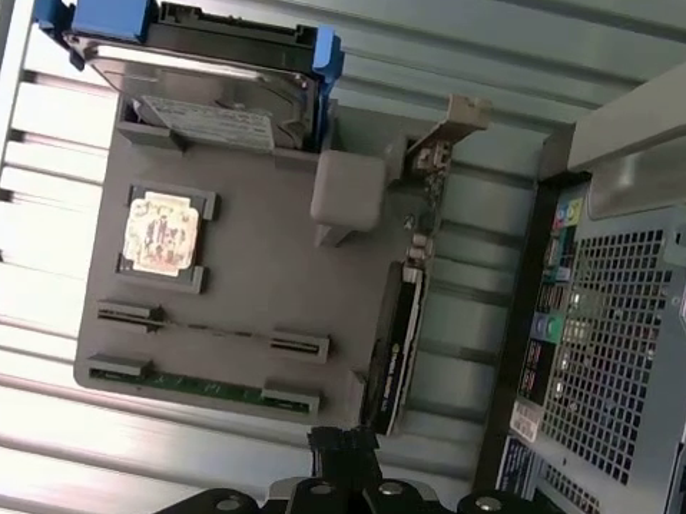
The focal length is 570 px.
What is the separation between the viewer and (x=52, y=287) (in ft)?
1.180

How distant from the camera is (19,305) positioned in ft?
1.177

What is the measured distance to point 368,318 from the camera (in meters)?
0.362

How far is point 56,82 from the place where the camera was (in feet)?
1.204

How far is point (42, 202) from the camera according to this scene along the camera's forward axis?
365mm

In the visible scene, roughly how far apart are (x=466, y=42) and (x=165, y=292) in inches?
10.17

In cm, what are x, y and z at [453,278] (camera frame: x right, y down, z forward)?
(7.3, 1.5, 37.9)

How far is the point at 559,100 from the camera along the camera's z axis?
389 millimetres

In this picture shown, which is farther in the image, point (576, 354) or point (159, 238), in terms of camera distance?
point (159, 238)

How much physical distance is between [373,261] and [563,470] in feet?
0.526

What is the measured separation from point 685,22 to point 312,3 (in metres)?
0.251

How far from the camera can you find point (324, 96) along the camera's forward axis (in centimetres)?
24.8

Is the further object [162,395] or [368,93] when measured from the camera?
[368,93]

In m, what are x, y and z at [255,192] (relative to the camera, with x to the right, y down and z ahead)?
(-0.056, -0.041, 0.360)

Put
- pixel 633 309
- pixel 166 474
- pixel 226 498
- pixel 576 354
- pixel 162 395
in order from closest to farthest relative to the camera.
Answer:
pixel 226 498 < pixel 633 309 < pixel 576 354 < pixel 162 395 < pixel 166 474

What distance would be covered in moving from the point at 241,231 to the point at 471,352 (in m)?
0.171

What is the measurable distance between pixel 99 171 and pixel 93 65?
0.484 ft

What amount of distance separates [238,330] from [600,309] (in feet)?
0.683

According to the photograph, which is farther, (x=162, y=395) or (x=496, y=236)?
(x=496, y=236)

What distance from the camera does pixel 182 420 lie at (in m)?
0.365

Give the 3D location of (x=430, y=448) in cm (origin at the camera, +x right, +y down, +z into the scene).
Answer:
(5.8, 12.8, 37.4)

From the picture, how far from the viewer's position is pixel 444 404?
1.230ft

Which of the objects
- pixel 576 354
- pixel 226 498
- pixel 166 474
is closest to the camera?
pixel 226 498
